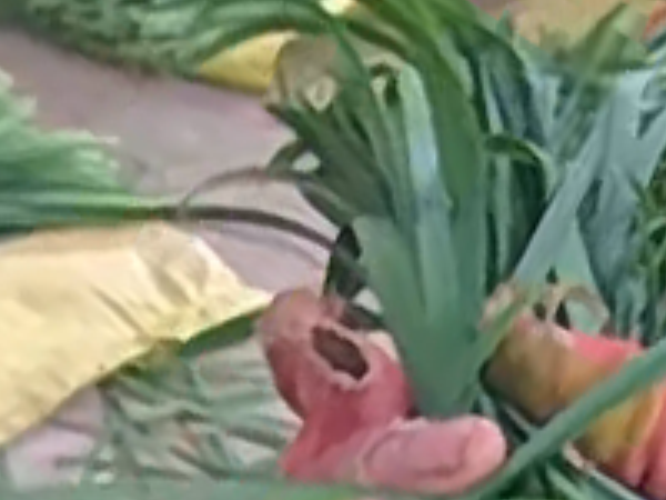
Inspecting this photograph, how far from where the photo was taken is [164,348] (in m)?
1.236

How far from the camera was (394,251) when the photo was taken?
378 millimetres

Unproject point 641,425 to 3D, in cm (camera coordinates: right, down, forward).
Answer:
(5.3, 3.0, 33.6)

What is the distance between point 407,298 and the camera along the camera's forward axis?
14.58 inches

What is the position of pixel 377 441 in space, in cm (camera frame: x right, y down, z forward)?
(0.7, 3.2, 32.3)

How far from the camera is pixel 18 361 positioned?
119.4 cm

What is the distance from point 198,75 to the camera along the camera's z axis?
5.184 ft

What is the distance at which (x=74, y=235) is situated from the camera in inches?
52.01

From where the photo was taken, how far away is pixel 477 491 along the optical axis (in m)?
0.311

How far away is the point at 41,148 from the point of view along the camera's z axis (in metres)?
1.375

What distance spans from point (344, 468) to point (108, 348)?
2.980 feet

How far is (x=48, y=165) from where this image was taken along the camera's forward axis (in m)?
1.366

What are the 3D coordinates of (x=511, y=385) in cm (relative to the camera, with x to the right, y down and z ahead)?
(3.1, 2.3, 33.7)
